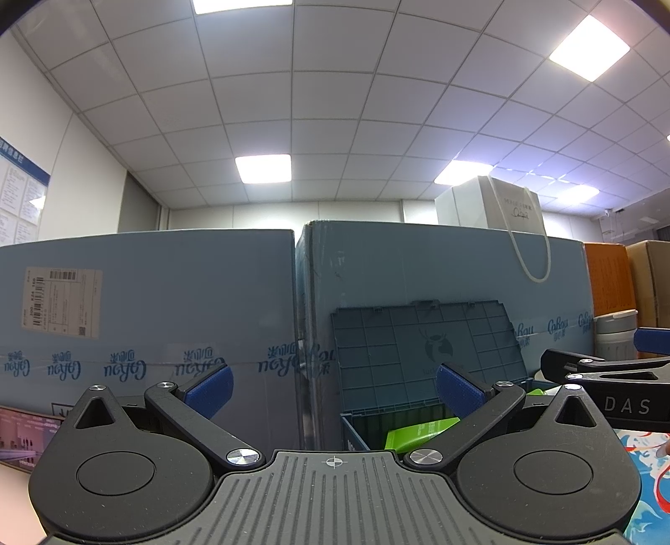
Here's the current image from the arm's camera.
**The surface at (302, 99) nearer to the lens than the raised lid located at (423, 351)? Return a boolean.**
false

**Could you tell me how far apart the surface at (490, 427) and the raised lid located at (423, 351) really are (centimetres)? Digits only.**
22.6

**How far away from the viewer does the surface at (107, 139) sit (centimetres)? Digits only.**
210.8

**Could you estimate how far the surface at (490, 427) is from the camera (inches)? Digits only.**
2.8

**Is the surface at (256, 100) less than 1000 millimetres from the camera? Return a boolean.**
false

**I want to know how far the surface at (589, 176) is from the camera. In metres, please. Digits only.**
3.178

